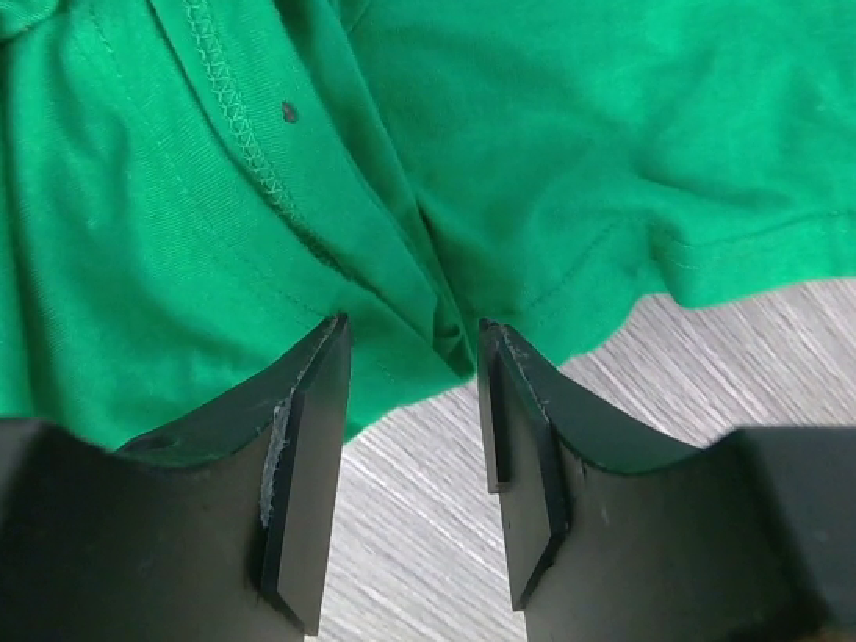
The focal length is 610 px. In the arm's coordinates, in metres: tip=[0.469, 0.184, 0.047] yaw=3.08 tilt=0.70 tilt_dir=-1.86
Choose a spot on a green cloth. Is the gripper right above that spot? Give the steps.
Green cloth: at (229, 118)
Where the gripper would land: (416, 338)
Offset right in the image: about -0.039 m
Offset up in the image: about 0.052 m
Image right, in the arm's axes = (cos(yaw), sin(yaw)) = (cos(3.08), sin(3.08)) = (-0.998, 0.062)
Image up, in the arm's axes = (-sin(yaw), cos(yaw)) = (-0.062, -0.998)
Move = offset right * image right + offset up * image up = -0.039 * (-0.998, 0.062) + 0.052 * (-0.062, -0.998) = (0.036, -0.054) m
Goal = tip + move = (0.469, 0.184) + (0.036, -0.054) = (0.505, 0.130) m
Distance to move = sqrt(0.036^2 + (-0.054)^2) = 0.065 m
Lined up (within 0.02 m)? 0.065 >= 0.02, so no
